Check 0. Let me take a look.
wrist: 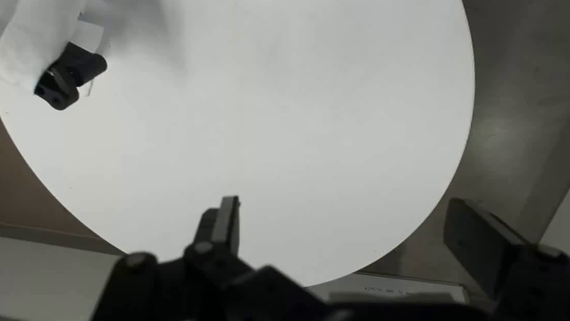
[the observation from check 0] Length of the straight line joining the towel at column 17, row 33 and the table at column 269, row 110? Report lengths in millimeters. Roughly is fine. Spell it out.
Three hundred seventy-three millimetres.
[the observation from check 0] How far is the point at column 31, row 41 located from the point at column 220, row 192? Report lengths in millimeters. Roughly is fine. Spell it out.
Four hundred fifty-one millimetres.
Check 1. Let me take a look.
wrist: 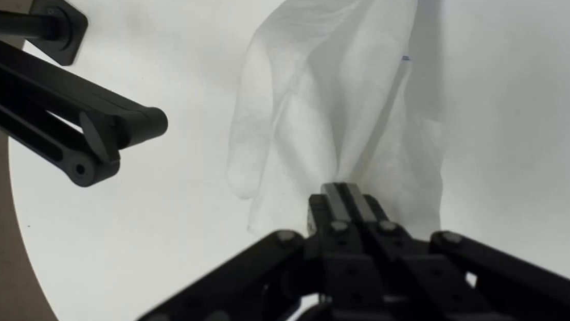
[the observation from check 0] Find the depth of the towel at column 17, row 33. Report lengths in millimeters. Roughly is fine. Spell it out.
Four hundred millimetres.
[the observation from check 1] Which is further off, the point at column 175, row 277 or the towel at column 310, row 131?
The point at column 175, row 277.
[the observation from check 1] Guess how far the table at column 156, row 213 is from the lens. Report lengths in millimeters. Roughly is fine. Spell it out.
Five hundred thirty-five millimetres.
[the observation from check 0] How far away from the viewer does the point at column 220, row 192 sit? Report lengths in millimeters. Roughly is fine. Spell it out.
Seven hundred eighty-three millimetres.
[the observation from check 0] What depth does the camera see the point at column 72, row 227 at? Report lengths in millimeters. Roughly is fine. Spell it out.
Two thousand thirty-two millimetres.
